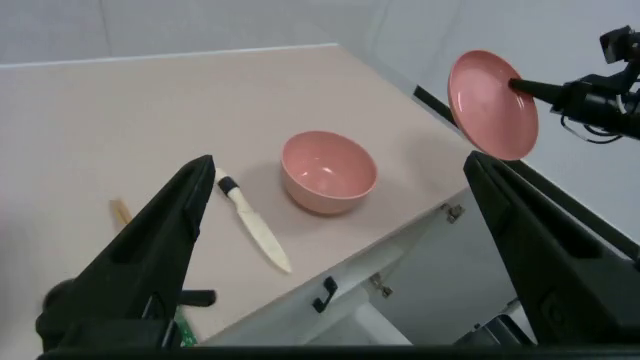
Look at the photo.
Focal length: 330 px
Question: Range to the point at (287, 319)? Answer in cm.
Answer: about 53.8 cm

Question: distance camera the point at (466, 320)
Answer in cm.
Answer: about 93.2 cm

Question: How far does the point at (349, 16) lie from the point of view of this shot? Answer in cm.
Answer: about 99.6 cm

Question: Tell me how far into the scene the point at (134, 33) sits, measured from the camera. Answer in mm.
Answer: about 672 mm

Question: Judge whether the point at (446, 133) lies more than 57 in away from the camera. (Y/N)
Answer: N

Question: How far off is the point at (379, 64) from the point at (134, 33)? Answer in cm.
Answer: about 85.4 cm

